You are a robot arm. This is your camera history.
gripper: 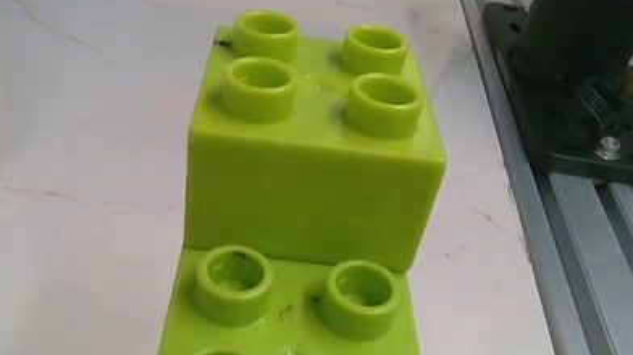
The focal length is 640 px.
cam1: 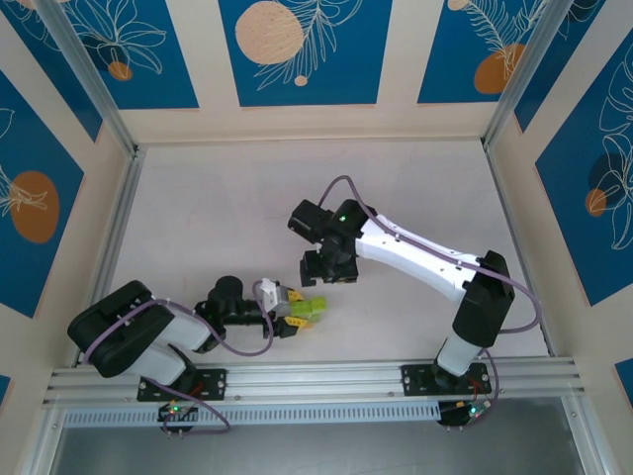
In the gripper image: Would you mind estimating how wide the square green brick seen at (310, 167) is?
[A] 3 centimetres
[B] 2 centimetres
A
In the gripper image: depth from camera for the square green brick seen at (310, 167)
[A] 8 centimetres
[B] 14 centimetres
A
